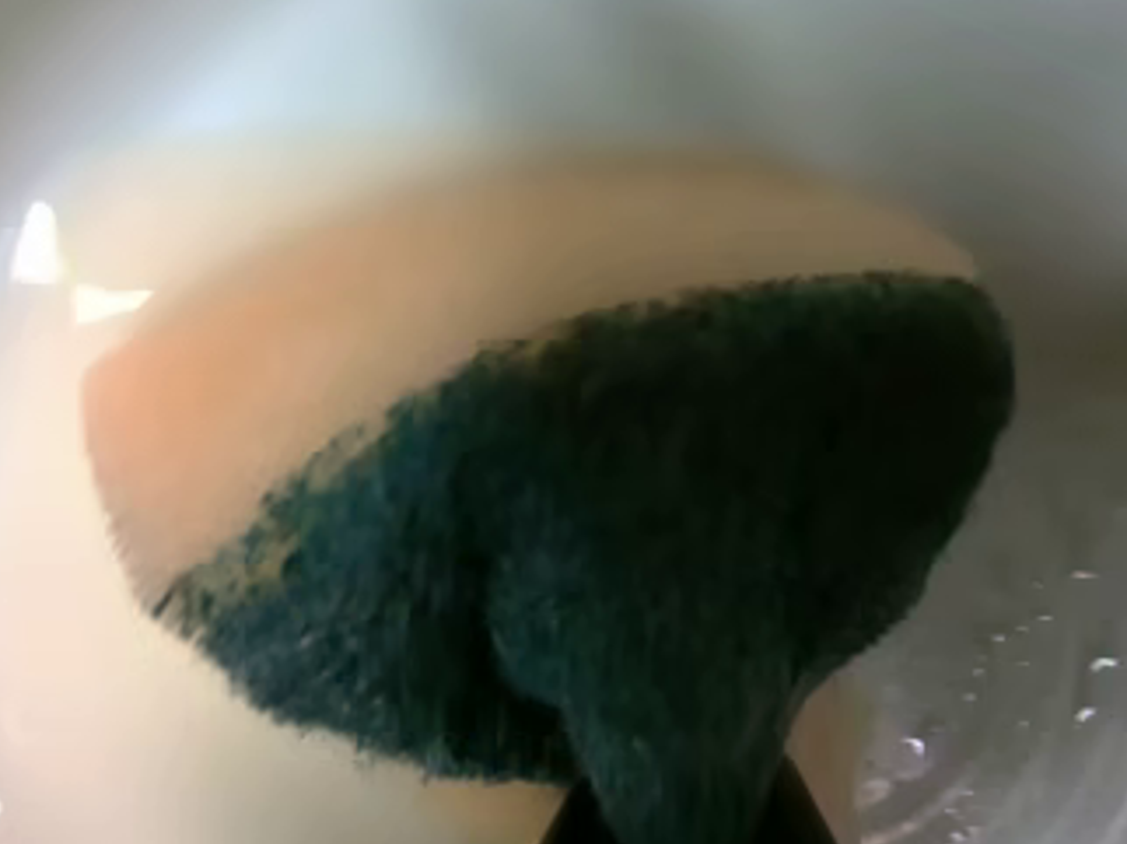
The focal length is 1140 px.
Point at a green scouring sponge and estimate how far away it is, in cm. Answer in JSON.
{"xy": [540, 457], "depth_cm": 7.7}
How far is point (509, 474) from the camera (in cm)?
7.8
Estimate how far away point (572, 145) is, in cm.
8.4
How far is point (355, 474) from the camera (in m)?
0.08
